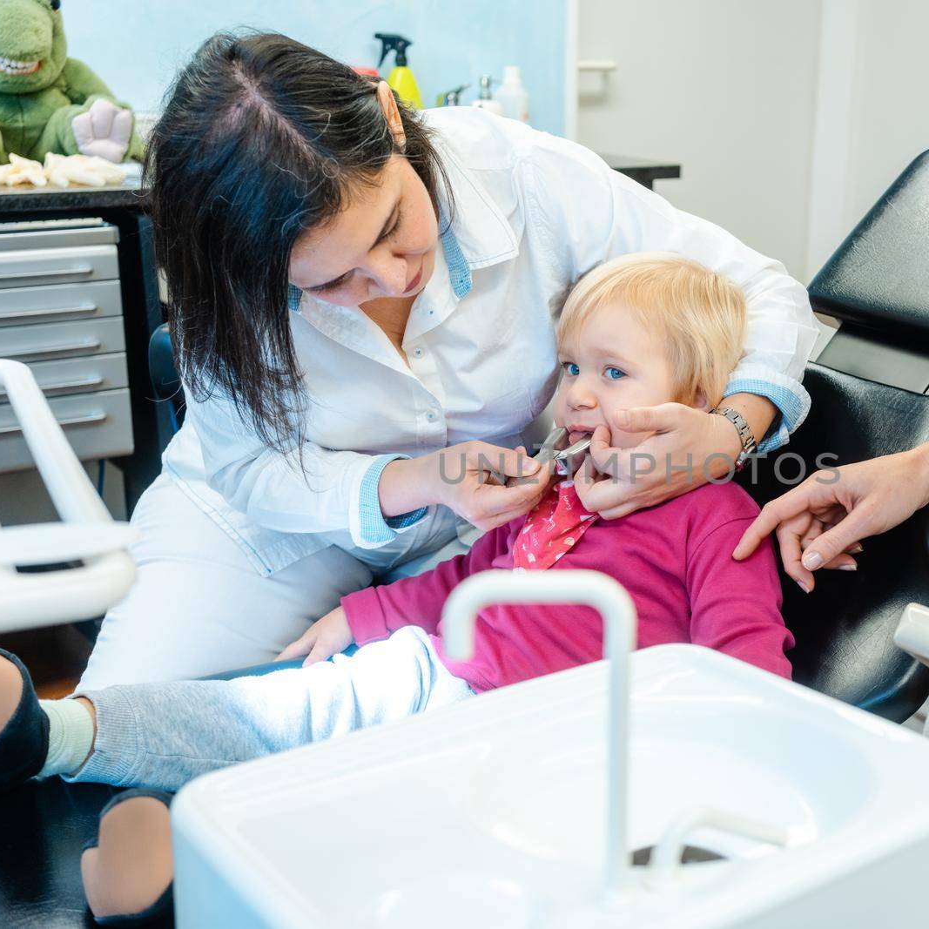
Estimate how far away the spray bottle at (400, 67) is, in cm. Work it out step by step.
Edges: (395, 33), (410, 107)
Actual size ≈ 17.4 cm
Size in pixels = sqrt((410 - 395)^2 + (107 - 33)^2) = 76 px
Focal length ≈ 1220 px
Depth = focal length * actual size / size in pixels = 1220 * 17.4 / 76 = 279.3 cm
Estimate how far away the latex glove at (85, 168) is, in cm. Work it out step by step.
Edges: (43, 170), (127, 173)
Actual size ≈ 15.1 cm
Size in pixels = sqrt((127 - 43)^2 + (173 - 170)^2) = 84 px
Depth = focal length * actual size / size in pixels = 1220 * 15.1 / 84 = 219.3 cm
